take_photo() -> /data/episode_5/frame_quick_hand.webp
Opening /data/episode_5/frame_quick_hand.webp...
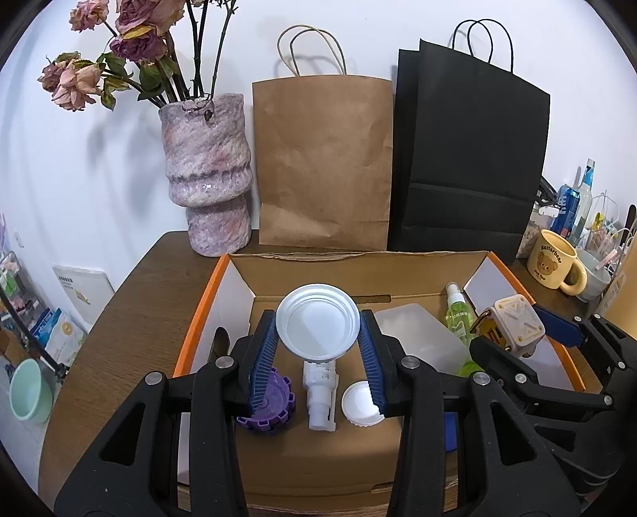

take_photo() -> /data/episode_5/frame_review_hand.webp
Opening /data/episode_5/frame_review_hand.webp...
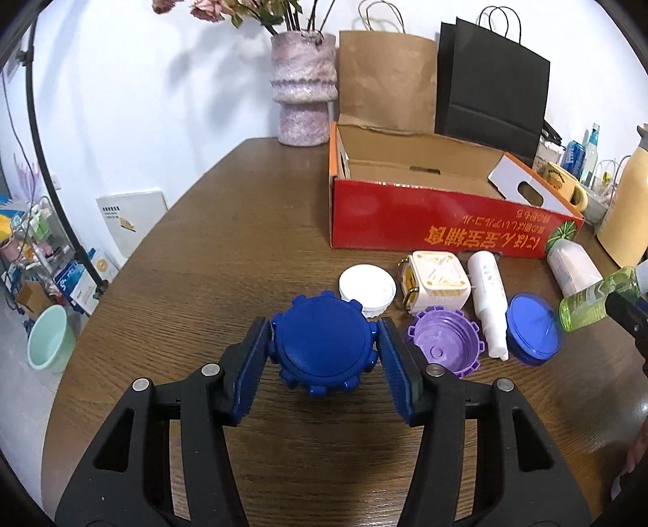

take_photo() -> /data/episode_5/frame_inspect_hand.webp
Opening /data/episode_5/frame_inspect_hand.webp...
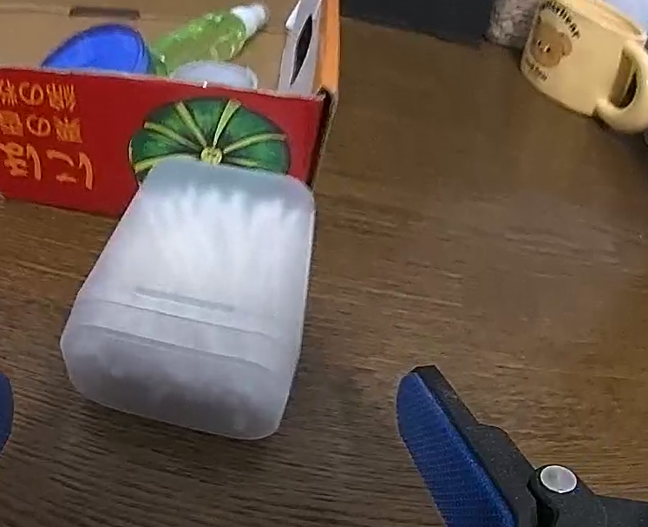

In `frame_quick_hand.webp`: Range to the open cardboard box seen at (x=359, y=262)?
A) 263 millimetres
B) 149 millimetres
A
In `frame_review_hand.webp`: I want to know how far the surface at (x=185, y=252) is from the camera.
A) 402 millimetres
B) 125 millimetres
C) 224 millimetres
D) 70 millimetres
C
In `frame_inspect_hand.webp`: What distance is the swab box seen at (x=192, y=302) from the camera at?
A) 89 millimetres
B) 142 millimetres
B
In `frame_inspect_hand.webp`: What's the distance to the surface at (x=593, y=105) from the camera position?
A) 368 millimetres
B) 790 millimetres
A
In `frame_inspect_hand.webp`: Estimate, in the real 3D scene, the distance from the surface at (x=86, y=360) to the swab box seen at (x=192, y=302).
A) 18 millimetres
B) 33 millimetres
B
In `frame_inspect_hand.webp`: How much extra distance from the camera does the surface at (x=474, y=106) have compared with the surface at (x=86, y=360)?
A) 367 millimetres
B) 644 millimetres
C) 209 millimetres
C
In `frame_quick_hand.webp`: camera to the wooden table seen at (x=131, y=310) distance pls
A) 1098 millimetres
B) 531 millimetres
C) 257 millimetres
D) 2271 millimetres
C
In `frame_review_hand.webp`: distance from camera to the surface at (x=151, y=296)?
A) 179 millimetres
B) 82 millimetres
A
